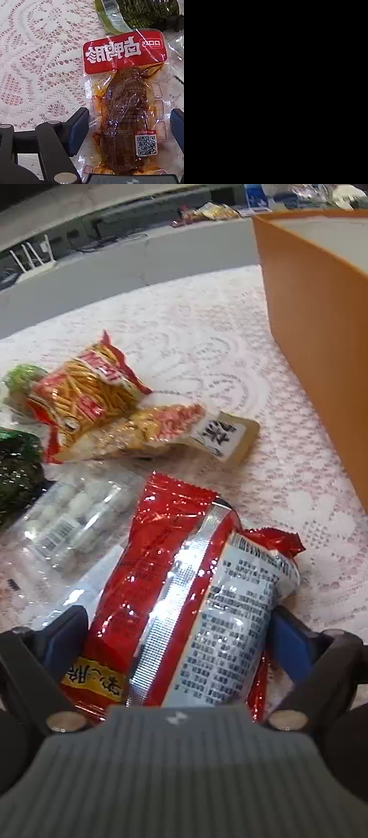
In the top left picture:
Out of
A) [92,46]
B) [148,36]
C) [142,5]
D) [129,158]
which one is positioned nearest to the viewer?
[129,158]

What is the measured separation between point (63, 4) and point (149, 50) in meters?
0.119

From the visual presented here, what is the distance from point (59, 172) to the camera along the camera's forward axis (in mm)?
70

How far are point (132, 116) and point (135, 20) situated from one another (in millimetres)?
110

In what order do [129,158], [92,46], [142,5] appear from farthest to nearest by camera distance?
[142,5]
[92,46]
[129,158]

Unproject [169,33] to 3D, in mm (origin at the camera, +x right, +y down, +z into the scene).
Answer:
(73, -55, 198)

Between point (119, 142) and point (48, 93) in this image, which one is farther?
point (48, 93)

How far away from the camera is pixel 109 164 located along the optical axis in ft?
0.462

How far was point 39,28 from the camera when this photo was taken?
21.3cm

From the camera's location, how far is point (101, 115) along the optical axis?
151mm

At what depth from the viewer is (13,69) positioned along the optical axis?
194 mm

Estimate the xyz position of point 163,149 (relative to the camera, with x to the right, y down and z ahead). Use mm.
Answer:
(47, 40, 145)

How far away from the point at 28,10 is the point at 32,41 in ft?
0.142

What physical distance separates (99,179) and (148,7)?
0.580 feet

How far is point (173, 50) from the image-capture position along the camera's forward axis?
0.189 metres

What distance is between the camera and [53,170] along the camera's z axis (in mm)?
71

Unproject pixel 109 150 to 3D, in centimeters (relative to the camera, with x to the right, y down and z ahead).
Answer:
(1.0, 3.7, 14.1)

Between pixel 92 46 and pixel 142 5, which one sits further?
pixel 142 5

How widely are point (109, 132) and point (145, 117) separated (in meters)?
0.025

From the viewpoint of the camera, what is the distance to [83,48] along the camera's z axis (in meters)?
0.186

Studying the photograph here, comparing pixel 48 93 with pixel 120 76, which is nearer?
pixel 120 76

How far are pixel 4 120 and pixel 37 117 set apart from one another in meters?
0.029

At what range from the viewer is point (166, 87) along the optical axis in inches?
6.97
